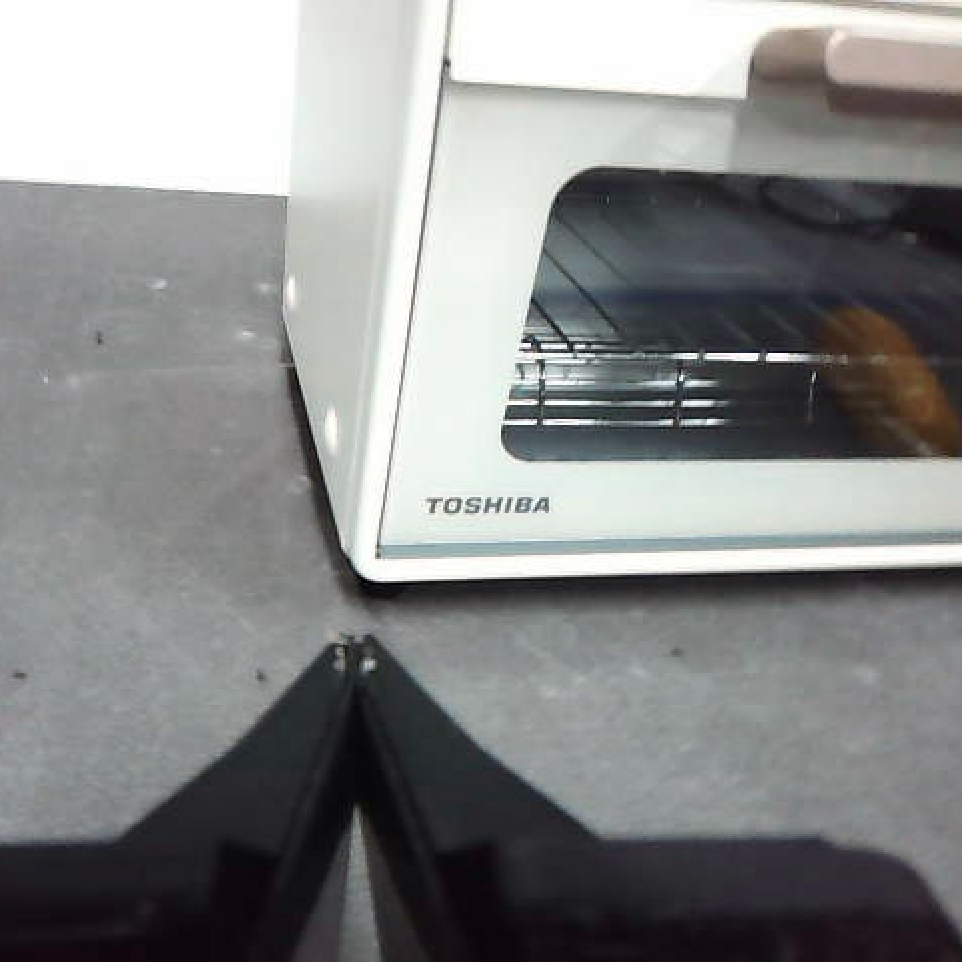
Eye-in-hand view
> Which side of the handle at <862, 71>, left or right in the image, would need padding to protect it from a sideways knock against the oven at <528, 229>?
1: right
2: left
2: left
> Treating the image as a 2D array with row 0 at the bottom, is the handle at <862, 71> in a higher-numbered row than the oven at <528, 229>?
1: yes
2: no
1: yes
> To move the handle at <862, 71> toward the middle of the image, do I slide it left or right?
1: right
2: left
2: left
